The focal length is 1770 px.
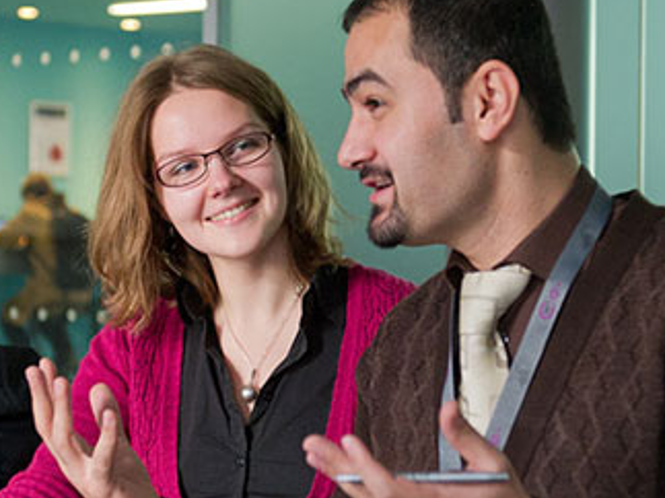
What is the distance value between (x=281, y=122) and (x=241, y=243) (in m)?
0.21

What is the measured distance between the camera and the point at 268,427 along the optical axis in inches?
93.7

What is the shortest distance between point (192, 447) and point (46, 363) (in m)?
0.59

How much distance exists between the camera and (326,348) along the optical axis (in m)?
2.42

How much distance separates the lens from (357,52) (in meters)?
1.88

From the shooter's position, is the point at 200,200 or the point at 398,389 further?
the point at 200,200

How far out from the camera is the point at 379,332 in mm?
1993

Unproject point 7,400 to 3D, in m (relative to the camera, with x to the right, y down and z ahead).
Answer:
(-0.50, 0.23, 2.71)

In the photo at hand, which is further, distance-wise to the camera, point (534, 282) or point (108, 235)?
point (108, 235)

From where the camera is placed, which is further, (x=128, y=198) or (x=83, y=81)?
(x=83, y=81)

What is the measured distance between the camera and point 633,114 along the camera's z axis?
147 inches

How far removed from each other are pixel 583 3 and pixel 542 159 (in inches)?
72.0

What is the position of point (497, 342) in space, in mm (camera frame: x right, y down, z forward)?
(164, 93, 1786)

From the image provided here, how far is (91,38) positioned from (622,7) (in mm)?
1594

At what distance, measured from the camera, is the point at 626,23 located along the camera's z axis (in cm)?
375

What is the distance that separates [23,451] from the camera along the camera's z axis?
2.72 m

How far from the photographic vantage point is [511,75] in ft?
5.92

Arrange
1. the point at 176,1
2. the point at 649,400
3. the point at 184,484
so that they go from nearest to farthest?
the point at 649,400 < the point at 184,484 < the point at 176,1

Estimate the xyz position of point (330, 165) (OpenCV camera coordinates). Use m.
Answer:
(-0.01, -0.20, 4.22)

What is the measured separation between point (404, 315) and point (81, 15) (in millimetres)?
2952

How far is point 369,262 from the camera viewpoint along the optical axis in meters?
4.26

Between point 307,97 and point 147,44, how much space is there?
57 centimetres

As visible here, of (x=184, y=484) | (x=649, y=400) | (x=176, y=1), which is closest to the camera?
(x=649, y=400)
